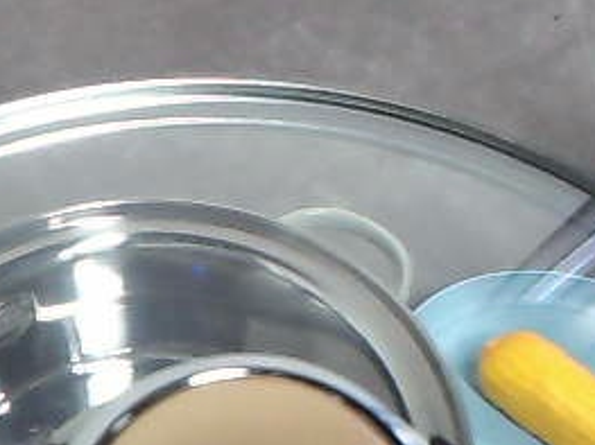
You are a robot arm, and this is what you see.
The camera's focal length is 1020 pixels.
Q1. Camera-to-point (573,188) range? Tell me briefly.
A1. Around 22.6 centimetres.

Q2. From the camera's point of view, which is nearer: point (460,317) or point (313,389)? Answer in a sentence.
A2. I'd say point (313,389).

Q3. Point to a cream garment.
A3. I can't tell, because I don't see any cream garment.

Q4. Find a plate and give the pixel.
A4. (501,317)

